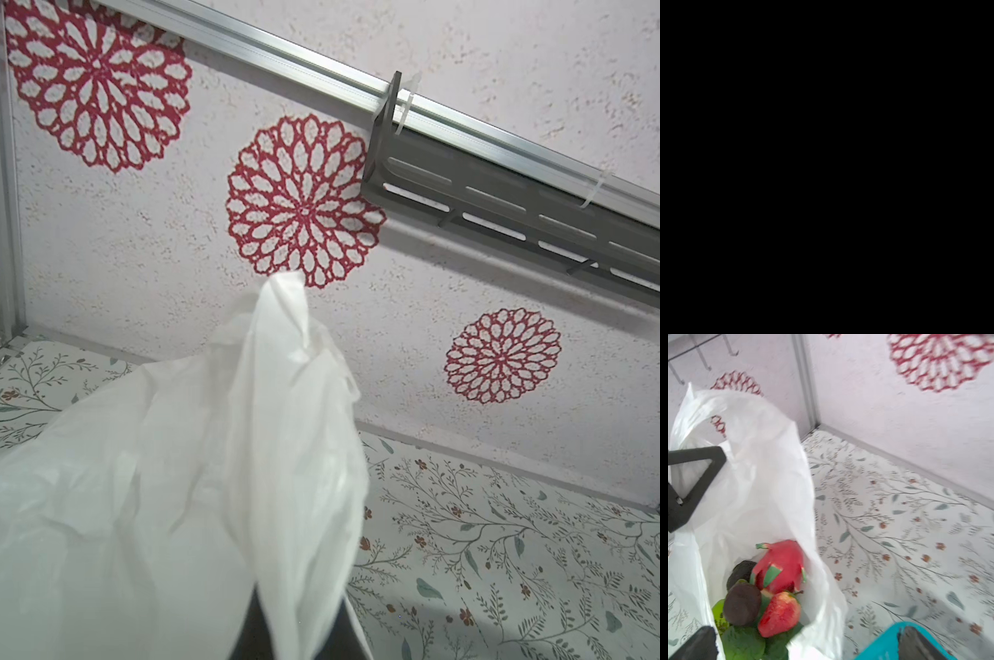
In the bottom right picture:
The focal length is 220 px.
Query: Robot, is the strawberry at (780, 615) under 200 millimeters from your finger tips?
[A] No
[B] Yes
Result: A
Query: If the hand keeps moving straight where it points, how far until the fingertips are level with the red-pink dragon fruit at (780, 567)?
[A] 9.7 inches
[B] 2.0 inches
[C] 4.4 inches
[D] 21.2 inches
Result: A
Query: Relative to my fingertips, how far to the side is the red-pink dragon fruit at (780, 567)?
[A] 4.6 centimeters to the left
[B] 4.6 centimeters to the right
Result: A
